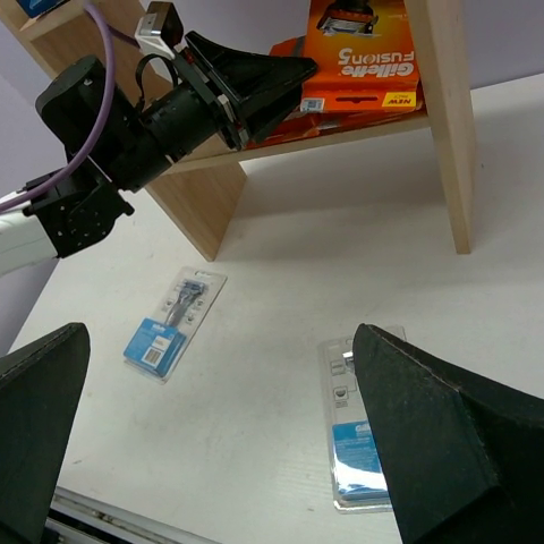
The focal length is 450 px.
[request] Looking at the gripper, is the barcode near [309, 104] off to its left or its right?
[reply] The side of the gripper that the barcode near [309, 104] is on is the right.
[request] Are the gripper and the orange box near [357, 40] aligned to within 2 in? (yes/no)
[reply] No
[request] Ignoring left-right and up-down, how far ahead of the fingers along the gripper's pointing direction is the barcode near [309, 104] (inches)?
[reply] Depth-wise, along the approach, the barcode near [309, 104] lies in front of the fingers by 11.8 in.
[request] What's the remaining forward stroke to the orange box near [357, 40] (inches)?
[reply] In the pointing direction, the distance still to close between the jaws and the orange box near [357, 40] is 13.1 in.
